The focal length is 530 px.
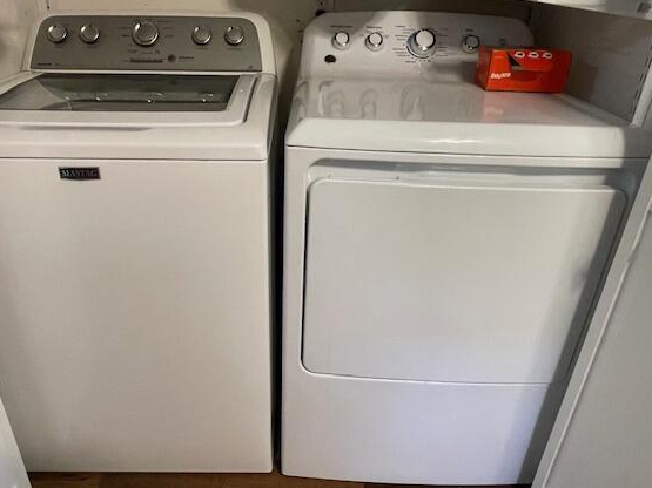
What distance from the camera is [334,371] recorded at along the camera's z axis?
3.96ft

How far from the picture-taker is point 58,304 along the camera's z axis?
1.09 meters

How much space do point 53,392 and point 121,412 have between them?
0.16m

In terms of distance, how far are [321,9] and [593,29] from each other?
2.32ft

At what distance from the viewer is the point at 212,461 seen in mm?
1362

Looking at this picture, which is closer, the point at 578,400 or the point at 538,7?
the point at 578,400

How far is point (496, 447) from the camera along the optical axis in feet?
4.32

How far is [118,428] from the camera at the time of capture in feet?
4.21

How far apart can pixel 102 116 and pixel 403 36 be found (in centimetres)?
81

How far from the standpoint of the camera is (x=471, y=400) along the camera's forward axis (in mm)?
1237

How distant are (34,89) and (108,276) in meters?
0.53

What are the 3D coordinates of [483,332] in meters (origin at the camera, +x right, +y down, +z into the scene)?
(0.33, 0.19, 1.15)

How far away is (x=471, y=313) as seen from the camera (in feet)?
3.68

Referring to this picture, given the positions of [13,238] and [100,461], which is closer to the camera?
[13,238]

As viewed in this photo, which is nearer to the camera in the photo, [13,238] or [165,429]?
[13,238]

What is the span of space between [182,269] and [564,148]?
2.45ft

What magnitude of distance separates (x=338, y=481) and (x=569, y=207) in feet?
2.99

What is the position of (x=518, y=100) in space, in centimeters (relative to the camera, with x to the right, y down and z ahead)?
(42, -31, 117)

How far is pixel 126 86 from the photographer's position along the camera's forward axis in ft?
4.40

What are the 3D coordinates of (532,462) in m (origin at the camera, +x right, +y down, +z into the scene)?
(0.51, 0.54, 1.36)

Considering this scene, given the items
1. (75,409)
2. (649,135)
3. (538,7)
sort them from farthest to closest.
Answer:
(538,7) > (75,409) > (649,135)

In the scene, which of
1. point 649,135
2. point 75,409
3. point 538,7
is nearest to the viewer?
point 649,135

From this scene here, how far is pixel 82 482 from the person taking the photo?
1.38 metres
